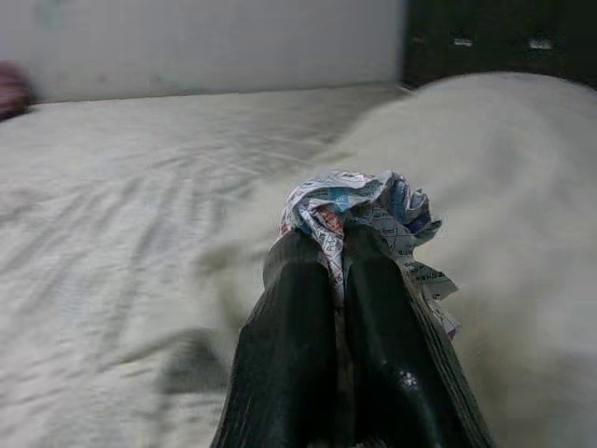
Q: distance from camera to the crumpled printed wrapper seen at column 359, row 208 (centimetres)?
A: 9 cm
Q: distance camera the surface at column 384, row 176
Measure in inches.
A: 4 in
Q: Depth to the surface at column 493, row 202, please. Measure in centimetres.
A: 21 cm
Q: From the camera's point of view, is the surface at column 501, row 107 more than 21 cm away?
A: yes
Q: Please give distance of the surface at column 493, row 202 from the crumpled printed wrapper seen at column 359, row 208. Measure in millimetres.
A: 148 mm
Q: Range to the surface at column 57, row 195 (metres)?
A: 0.62 m
